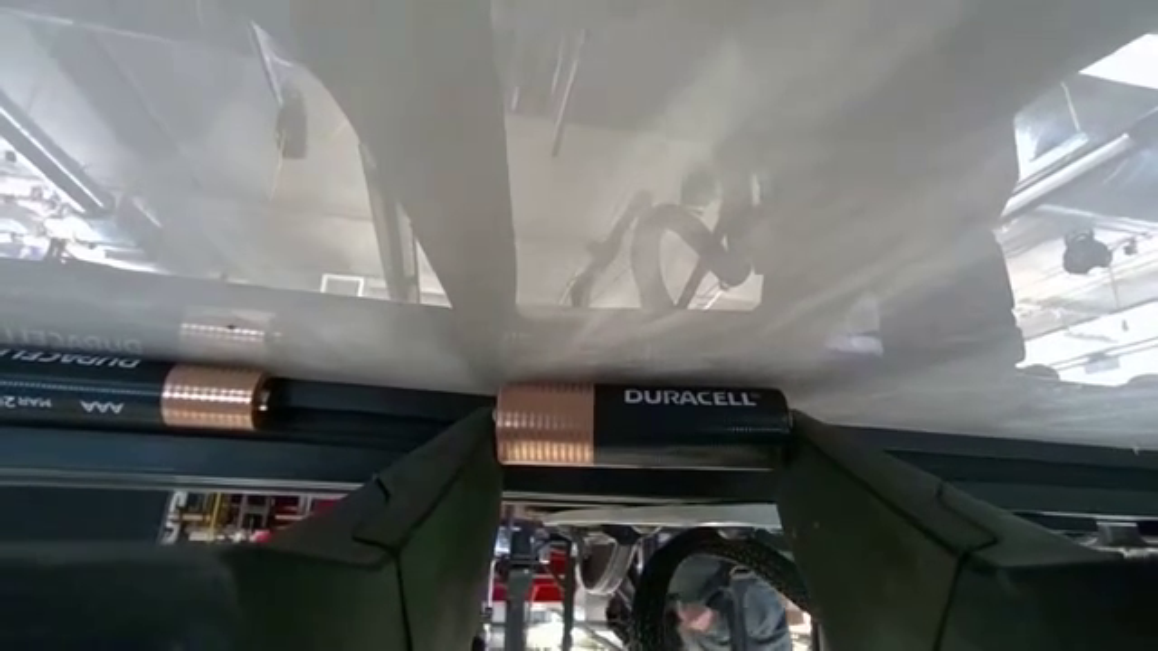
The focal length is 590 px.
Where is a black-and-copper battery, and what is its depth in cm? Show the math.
Location: (634, 425)
Edge pixels: (496, 423), (789, 429)
Size in pixels = √((789 − 496)² + (429 − 423)²) = 293 px
Real size ≈ 4.8 cm
Depth = focal length × real size ÷ size in pixels = 590 × 4.8 ÷ 293 = 9.7 cm
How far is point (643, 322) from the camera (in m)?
0.08
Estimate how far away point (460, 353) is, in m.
0.09
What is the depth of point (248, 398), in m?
0.10
